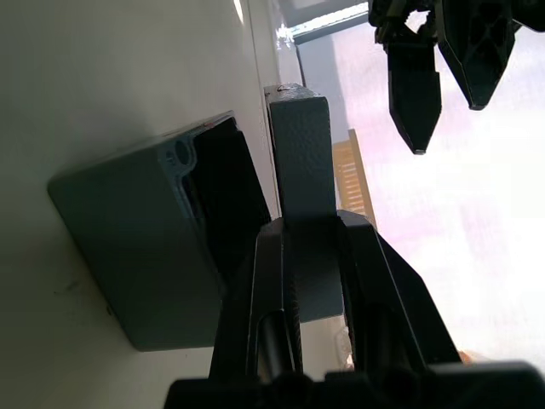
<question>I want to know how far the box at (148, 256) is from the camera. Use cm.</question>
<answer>It's about 10.4 cm away.</answer>
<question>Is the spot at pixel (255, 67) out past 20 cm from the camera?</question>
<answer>Yes.</answer>
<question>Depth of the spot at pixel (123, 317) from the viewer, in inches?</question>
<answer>The depth is 4.4 in.</answer>
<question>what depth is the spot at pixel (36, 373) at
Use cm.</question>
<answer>Close to 8.3 cm.</answer>
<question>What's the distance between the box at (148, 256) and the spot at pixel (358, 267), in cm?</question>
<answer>About 6.8 cm.</answer>
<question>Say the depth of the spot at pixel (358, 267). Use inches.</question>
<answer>Close to 2.8 in.</answer>
